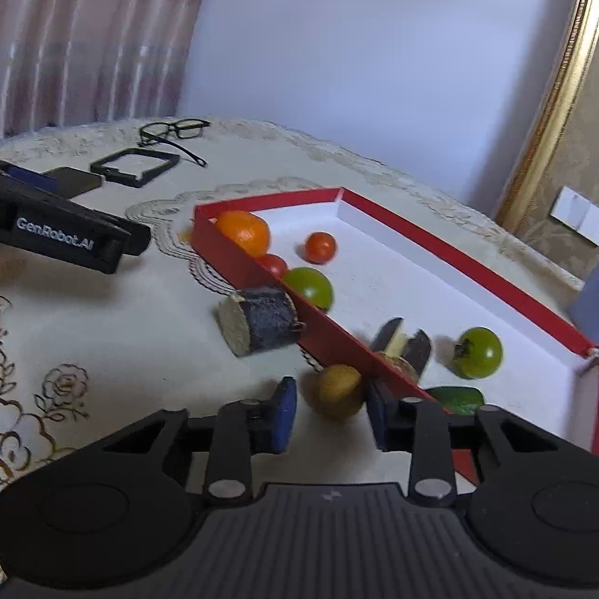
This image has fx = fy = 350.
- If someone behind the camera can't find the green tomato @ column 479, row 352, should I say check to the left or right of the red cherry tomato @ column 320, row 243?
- Right.
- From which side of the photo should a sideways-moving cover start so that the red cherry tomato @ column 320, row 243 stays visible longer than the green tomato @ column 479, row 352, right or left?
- Right.
